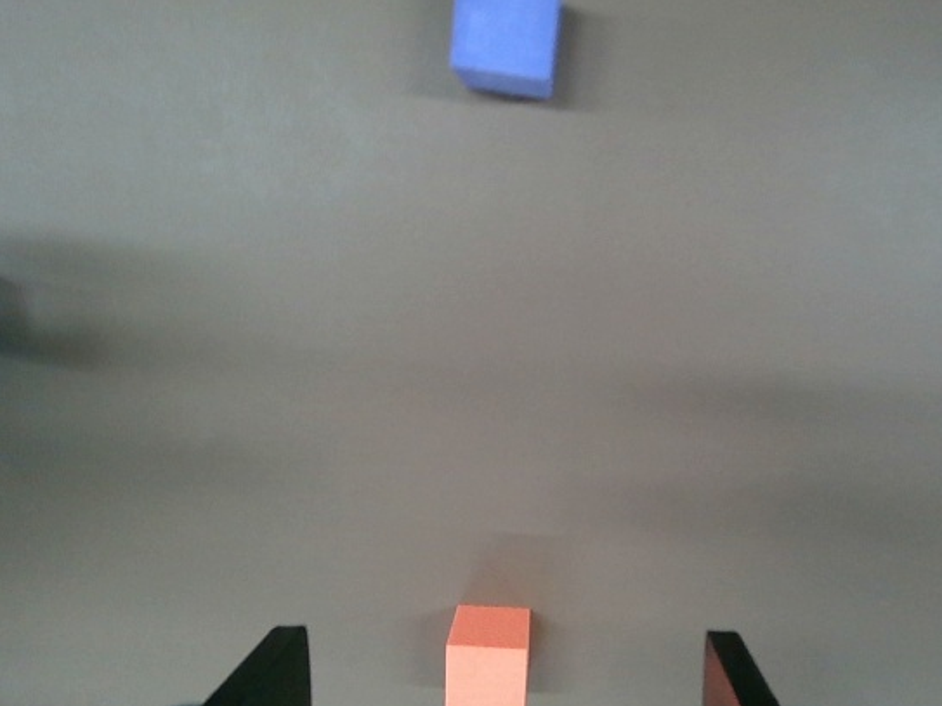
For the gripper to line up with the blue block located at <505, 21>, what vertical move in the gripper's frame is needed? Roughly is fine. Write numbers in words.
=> Up by ten inches.
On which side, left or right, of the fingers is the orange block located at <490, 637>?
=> Left.
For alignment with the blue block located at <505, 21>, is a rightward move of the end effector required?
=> No.
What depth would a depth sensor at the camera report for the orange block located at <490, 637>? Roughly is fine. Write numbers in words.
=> Twenty inches.
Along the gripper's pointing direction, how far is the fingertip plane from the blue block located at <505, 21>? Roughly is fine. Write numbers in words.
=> Ten inches.
